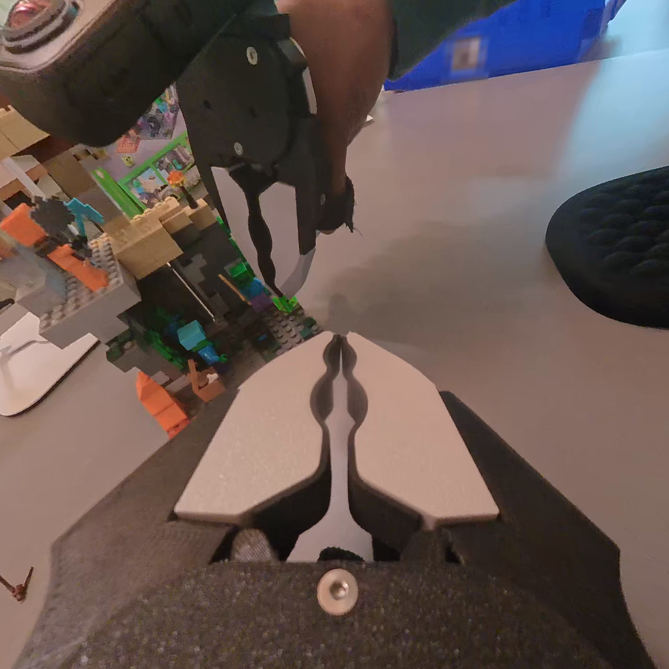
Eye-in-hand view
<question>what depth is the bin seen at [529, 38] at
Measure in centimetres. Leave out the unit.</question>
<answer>41.8</answer>
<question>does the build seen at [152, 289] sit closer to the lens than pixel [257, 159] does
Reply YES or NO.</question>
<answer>NO</answer>
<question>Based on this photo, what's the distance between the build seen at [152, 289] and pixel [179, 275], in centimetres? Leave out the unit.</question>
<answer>2.4</answer>
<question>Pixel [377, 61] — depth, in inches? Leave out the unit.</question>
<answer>7.6</answer>
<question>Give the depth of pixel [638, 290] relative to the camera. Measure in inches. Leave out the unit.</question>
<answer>7.0</answer>
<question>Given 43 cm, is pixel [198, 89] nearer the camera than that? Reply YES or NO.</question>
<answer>YES</answer>
